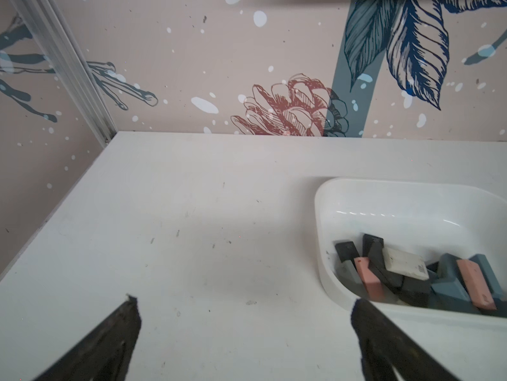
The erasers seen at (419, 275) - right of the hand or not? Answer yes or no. yes
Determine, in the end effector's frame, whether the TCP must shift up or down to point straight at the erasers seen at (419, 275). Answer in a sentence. For pointing at the erasers seen at (419, 275), the required vertical shift in the gripper frame is down.
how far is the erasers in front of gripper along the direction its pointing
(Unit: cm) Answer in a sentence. The remaining forward travel before the fingers are even with the erasers is 11.3 cm.
